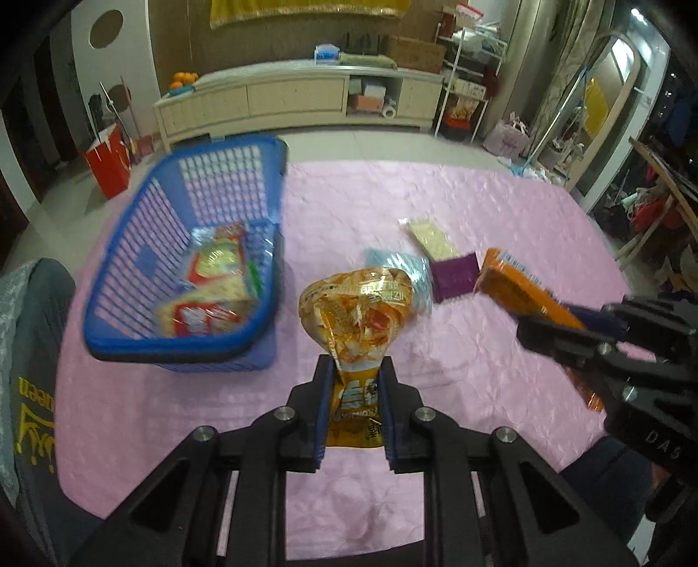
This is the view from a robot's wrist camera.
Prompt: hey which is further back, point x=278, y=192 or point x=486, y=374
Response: point x=486, y=374

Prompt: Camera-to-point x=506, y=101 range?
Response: 47.4 in

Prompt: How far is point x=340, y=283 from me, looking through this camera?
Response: 4.9 in

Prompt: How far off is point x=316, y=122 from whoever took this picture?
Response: 52.5 in

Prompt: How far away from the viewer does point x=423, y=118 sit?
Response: 55.6 in

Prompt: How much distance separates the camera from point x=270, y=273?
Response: 6.6 in

